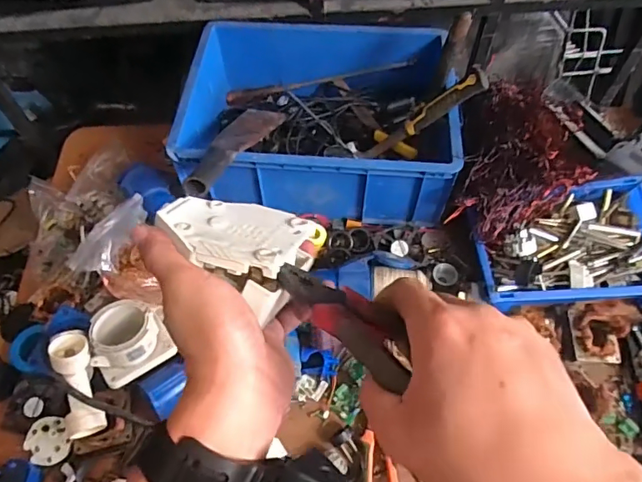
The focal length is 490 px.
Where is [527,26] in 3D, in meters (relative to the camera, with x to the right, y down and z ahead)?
(0.569, -0.593, 1.344)

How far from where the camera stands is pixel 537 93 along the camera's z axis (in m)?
0.827

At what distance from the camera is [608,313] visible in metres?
0.800

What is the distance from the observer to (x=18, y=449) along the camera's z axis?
2.391 ft

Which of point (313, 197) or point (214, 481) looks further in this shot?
point (313, 197)

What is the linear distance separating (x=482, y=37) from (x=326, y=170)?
56.3 cm

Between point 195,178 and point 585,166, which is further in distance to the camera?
point 585,166

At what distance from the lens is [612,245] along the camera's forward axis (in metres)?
0.815

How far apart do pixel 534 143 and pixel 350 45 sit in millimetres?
424

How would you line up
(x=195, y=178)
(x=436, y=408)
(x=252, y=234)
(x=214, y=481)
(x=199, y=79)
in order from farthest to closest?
(x=199, y=79) > (x=195, y=178) > (x=252, y=234) > (x=214, y=481) > (x=436, y=408)

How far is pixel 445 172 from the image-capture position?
78.2cm

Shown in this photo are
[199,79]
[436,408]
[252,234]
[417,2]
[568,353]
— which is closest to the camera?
[436,408]

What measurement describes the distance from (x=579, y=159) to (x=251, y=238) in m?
0.766

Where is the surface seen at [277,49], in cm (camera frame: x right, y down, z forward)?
(-9.1, -39.8, 101.3)

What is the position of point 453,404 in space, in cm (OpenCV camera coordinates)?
(5.2, 6.5, 19.3)

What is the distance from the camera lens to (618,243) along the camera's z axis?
2.676 feet

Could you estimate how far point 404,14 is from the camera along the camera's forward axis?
1.013 metres

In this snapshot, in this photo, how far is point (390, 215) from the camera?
3.006 ft

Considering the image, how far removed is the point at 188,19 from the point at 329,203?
0.486m

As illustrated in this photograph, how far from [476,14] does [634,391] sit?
78.5 centimetres

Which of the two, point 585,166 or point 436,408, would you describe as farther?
point 585,166

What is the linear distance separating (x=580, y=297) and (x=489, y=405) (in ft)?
2.237

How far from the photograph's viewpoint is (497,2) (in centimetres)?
101.4
